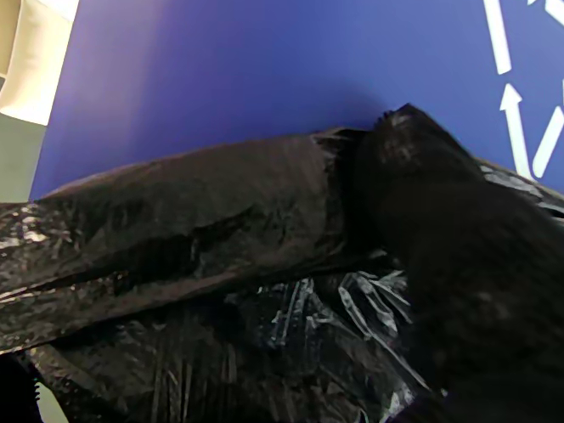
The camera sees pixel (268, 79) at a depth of 0.106 m.
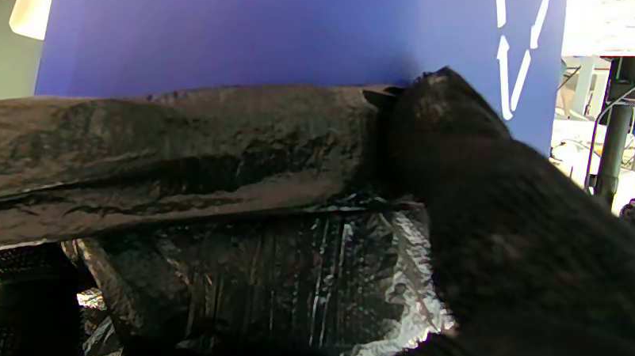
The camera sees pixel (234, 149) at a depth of 0.081 m.
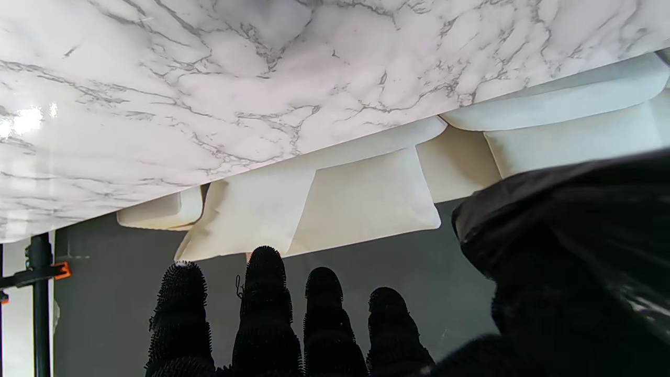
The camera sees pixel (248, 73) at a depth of 0.217 m.
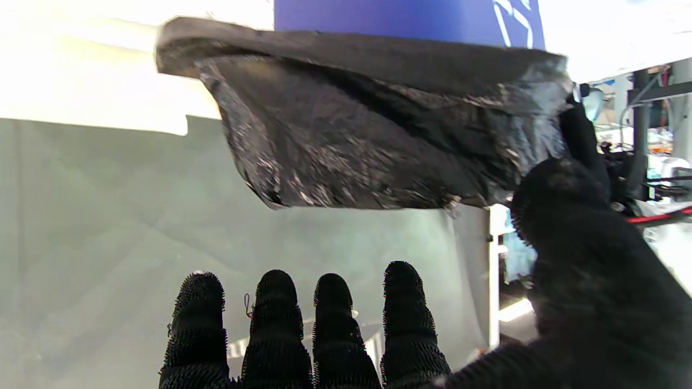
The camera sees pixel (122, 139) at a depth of 0.502 m.
